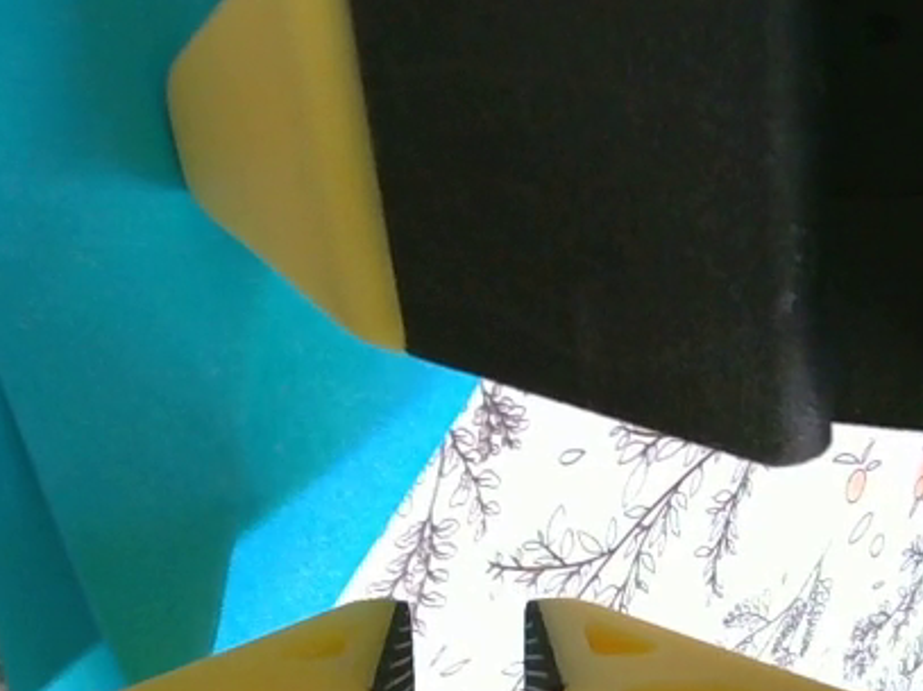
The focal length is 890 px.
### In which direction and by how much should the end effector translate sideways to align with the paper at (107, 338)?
1.6 in left

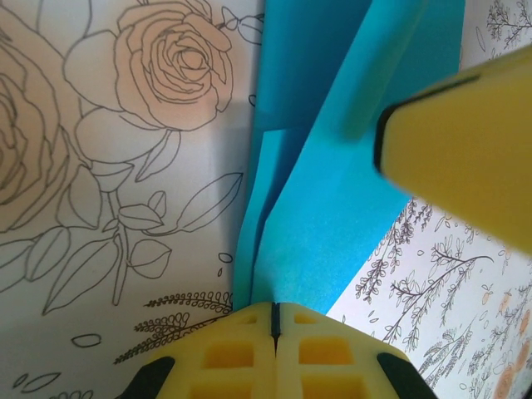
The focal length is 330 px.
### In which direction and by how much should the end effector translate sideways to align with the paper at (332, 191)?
0.7 in right

